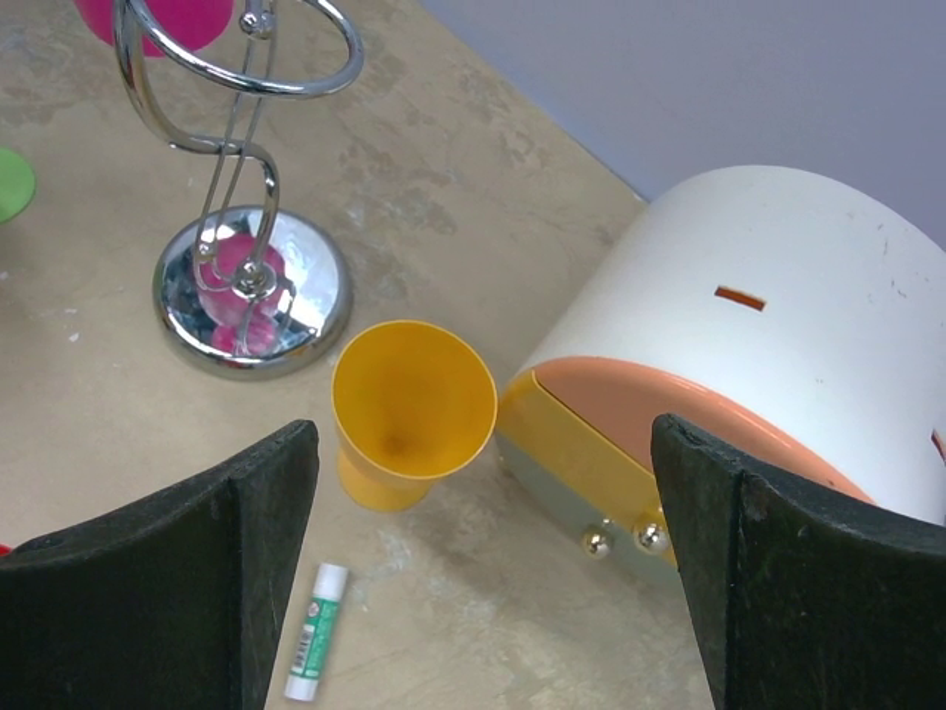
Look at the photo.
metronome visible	no
white-and-orange drawer box (x, y)	x=769, y=311
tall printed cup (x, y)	not in the image
